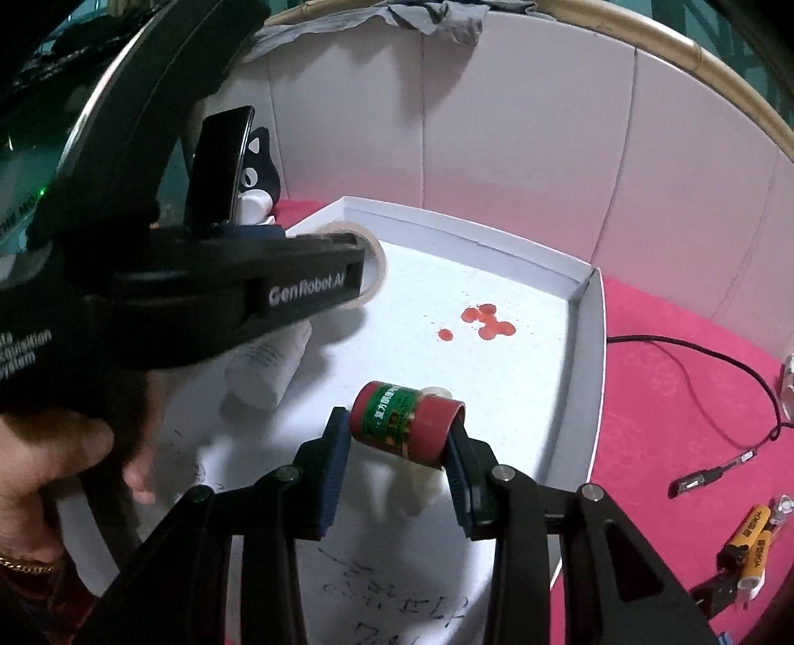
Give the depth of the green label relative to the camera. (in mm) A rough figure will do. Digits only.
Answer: 110
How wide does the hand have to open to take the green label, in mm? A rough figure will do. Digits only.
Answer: 17
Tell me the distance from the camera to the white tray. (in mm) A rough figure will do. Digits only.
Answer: 111
